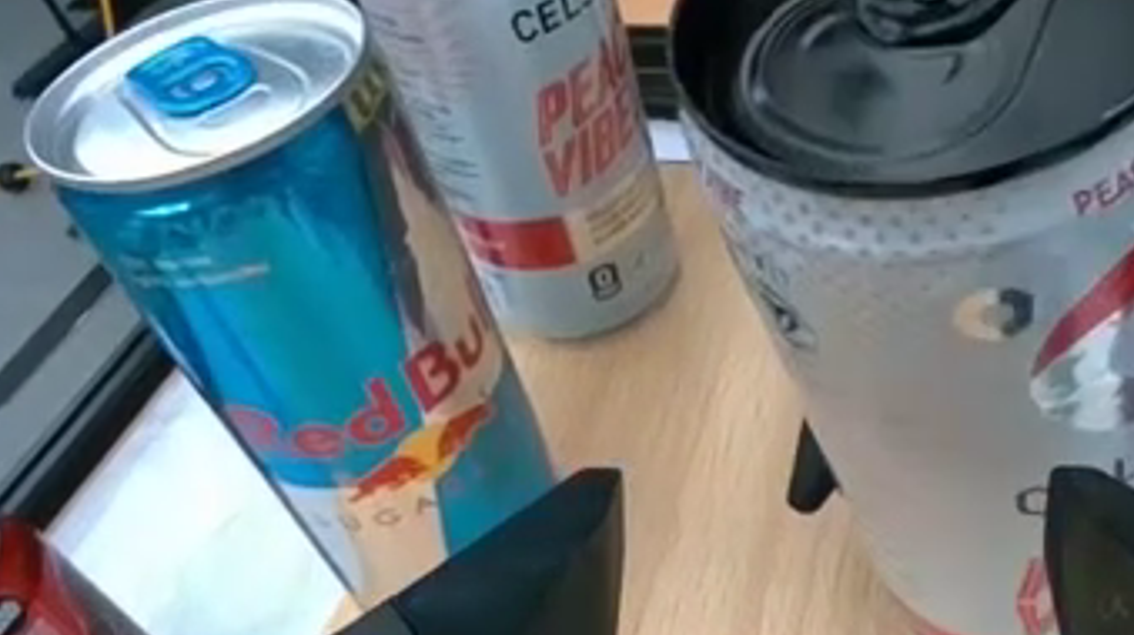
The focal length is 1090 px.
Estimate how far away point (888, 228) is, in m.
0.104
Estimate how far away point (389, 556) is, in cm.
20.7
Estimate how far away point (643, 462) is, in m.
0.265
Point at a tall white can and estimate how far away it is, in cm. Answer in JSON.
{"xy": [490, 15], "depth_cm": 22.8}
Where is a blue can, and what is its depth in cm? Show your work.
Location: (302, 248)
Endpoints: (177, 365), (435, 198)
Apparent span = sqrt((435 - 177)^2 + (365 - 198)^2) = 307 px
Physical span ≈ 4.9 cm
Distance = focal length * physical span / apparent span = 1090 * 4.9 / 307 = 17.4 cm
